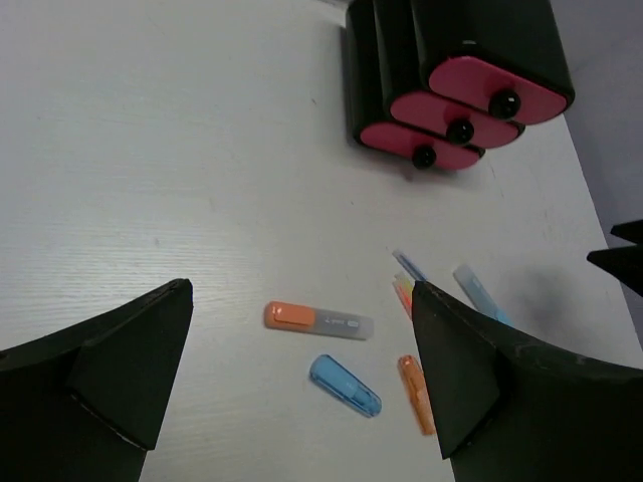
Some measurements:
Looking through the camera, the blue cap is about 15.0 inches away.
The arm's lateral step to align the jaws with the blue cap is 1.3 inches right.
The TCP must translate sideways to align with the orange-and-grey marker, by 0.4 inches right.
